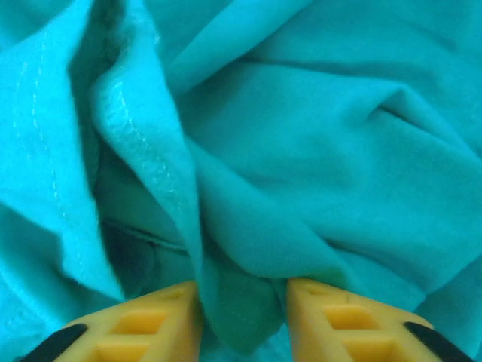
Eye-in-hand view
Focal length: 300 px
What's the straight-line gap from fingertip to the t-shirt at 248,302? ~3 millimetres
